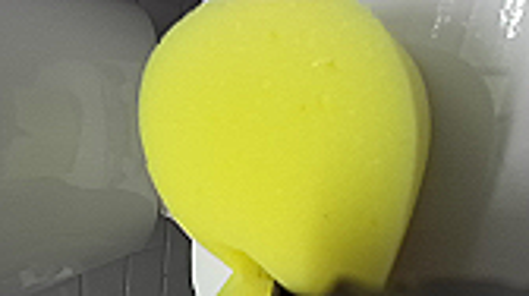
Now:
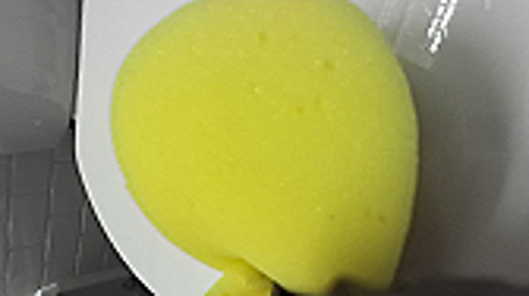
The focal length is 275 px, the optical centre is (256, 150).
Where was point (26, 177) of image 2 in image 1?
[101, 274]
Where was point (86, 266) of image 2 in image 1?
out of view
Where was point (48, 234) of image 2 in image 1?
out of view
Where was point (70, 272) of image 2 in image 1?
out of view
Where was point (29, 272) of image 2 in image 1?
out of view
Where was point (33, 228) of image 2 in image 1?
out of view
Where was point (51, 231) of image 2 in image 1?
out of view
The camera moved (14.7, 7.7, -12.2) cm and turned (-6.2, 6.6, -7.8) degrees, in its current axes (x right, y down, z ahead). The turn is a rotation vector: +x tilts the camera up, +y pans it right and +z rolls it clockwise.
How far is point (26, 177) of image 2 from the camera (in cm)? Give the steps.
Match in image 1: (101, 274)
Lens distortion: small
Without the rotation = (101, 274) rotated by (6.2, -6.6, 7.8) degrees = (49, 223)
Shift in y = 223 − 177 = 46 px
Pixels from centre = 223 − 150 = 73 px
Depth = (focal length × move down − pixels from centre × move ahead) ÷ shift = (275 × 7.7 − 73 × (-12.2)) ÷ 46 = (2117.5 − (-890.6)) ÷ 46 = 3008.1 ÷ 46 = 65.4 cm
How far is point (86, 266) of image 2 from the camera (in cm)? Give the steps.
Match in image 1: out of view, so can't triangulate
Depth ≈ 86.8 cm
